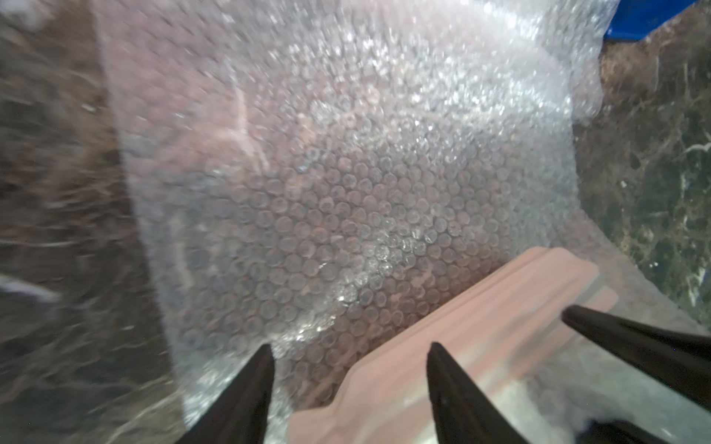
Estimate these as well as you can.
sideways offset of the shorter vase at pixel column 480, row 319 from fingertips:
Right 6.7 cm.
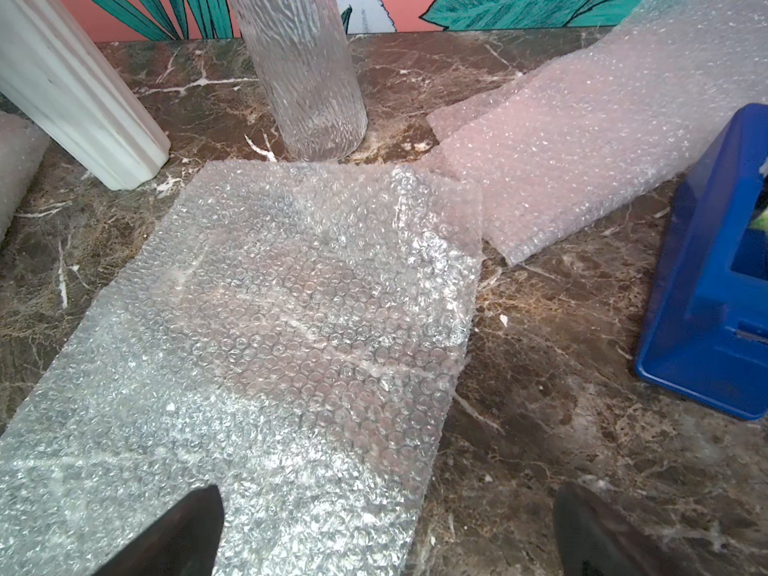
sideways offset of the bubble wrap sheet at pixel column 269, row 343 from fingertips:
Left 8.5 cm.
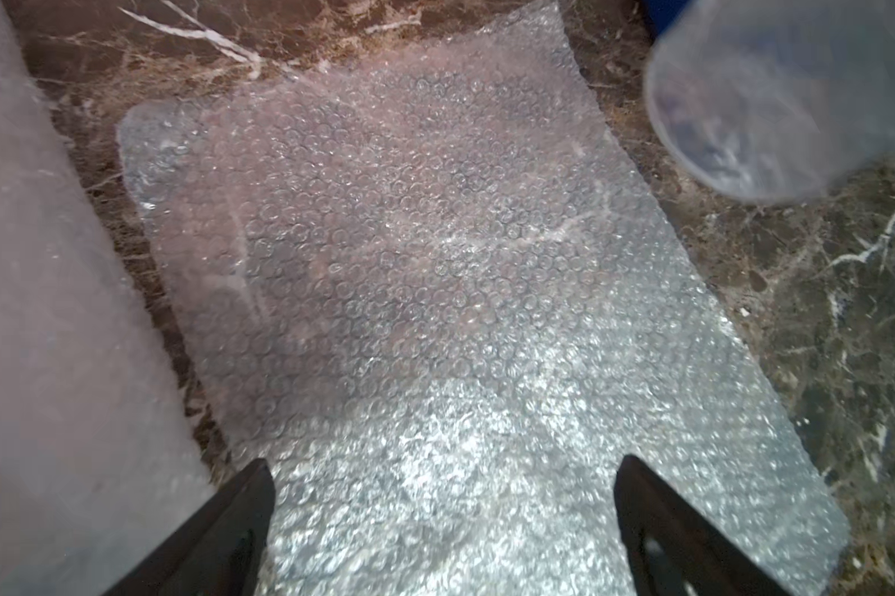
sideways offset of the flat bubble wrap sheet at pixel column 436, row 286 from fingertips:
Left 0.3 cm.
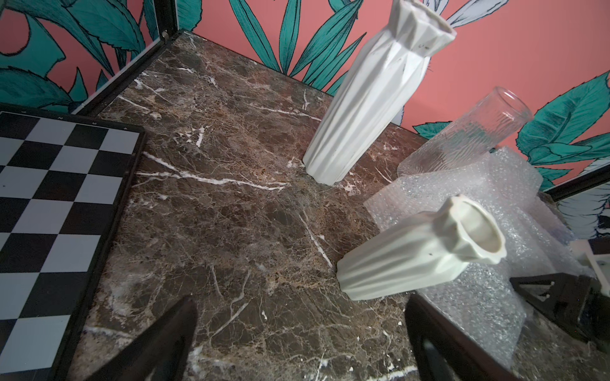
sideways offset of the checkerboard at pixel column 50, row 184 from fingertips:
Left 25.1 cm.
